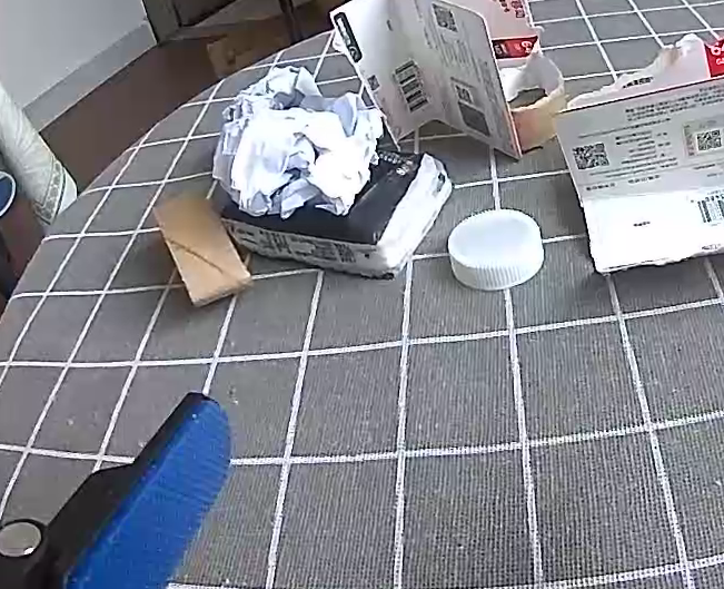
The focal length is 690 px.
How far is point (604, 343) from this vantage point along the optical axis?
0.186 m

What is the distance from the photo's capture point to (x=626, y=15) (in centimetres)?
35.2

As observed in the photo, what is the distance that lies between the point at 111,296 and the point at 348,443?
134 millimetres

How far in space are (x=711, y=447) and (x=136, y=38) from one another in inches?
101.07

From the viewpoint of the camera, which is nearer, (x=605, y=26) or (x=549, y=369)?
(x=549, y=369)

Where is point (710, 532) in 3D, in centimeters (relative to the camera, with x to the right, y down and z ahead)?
(7.5, 5.7, 13.4)

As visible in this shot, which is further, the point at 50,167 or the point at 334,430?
the point at 50,167

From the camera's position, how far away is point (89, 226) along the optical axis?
31.6cm

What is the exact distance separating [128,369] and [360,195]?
103mm

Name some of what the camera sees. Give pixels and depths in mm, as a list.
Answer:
- torn carton (683,157): 196 mm
- white cap (496,252): 214 mm

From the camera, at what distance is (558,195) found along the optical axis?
24.3 centimetres

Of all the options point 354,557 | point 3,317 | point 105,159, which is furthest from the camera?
point 105,159

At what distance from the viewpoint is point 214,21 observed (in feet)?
7.961

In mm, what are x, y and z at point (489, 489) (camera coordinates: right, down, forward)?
(30, 49, 163)

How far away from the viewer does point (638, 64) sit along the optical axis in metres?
0.303

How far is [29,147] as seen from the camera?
0.730 m

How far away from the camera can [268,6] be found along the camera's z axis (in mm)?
2395

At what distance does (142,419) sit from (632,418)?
0.148m
